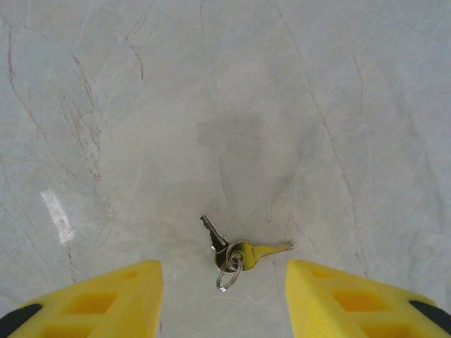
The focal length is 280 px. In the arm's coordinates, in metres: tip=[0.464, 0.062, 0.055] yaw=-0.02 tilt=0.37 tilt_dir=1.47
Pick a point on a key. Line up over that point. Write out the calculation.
Key: at (211, 234)
Spot straight below the gripper: (221, 241)
Gap right in the image ≈ -0.004 m
Gap up in the image ≈ 0.003 m
Image right, in the arm's axes = (cos(yaw), sin(yaw)) = (cos(-0.02), sin(-0.02)) = (1.000, -0.020)
Image up, in the arm's axes = (-sin(yaw), cos(yaw)) = (0.020, 1.000)
Move = gap right × image right + gap up × image up = -0.004 × (1.000, -0.020) + 0.003 × (0.020, 1.000) = (-0.004, 0.003) m
New position = tip + move = (0.464, 0.062) + (-0.004, 0.003) = (0.460, 0.065) m
Length of the move = √((-0.004)² + 0.003²) = 0.005 m
Lined up already (within 0.02 m)? 0.005 < 0.02, so yes
